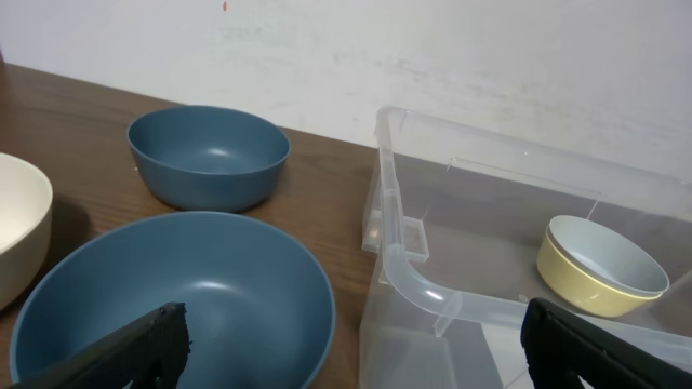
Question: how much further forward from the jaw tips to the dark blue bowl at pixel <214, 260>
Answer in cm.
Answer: Approximately 15.9 cm

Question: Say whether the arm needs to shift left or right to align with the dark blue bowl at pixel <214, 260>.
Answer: Left

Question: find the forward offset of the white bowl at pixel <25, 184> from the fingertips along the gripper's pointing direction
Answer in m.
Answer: Approximately 0.172 m

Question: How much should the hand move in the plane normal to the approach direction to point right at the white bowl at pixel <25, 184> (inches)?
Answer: Left 9.7 in, down 1.5 in

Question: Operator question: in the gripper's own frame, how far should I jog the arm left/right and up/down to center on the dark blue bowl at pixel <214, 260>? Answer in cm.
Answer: Left 10.7 cm, down 10.0 cm

